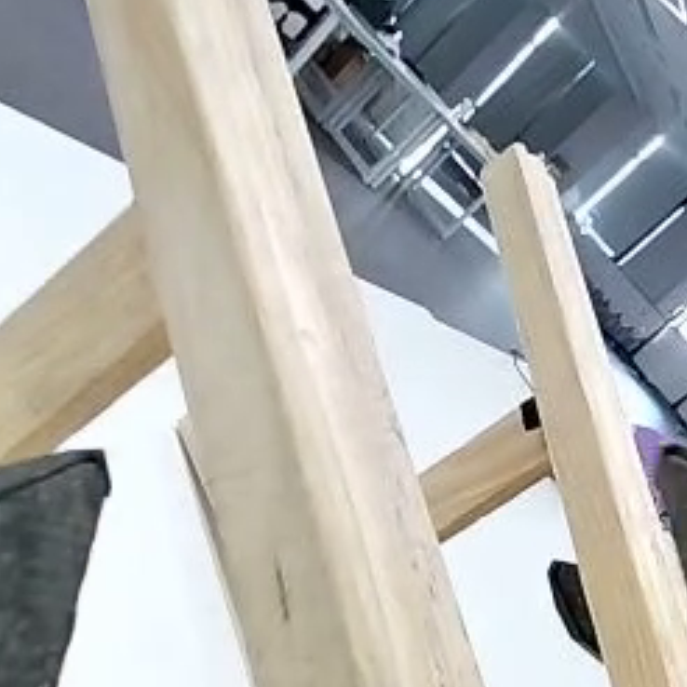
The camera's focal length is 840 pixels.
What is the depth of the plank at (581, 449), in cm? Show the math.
Real size ~ 2.4 cm
Edges: (552, 458), (630, 436)
Apparent size = sqrt((630 - 552)**2 + (458 - 436)**2) = 81 px
Depth = focal length * real size / apparent size = 840 * 2.4 / 81 = 24.9 cm
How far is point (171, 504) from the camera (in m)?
0.306
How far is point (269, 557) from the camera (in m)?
0.106
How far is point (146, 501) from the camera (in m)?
0.298
